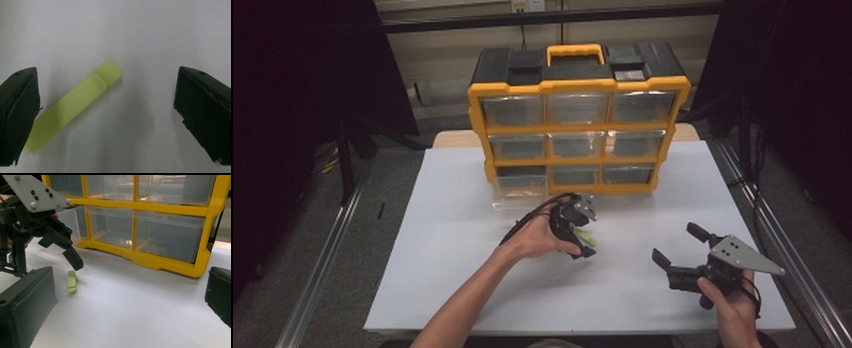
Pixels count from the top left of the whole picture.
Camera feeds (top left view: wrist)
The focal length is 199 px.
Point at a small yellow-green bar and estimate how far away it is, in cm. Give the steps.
Position in the image: (74, 105)
Endpoints: (63, 96), (78, 114)
Span in pixels = sqrt((78 - 63)^2 + (114 - 96)^2) = 23 px
Real span ≈ 1.3 cm
Distance = focal length * real span / span in pixels = 199 * 1.3 / 23 = 11.2 cm
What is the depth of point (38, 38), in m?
0.130
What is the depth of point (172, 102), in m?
0.120
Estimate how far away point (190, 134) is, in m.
0.115
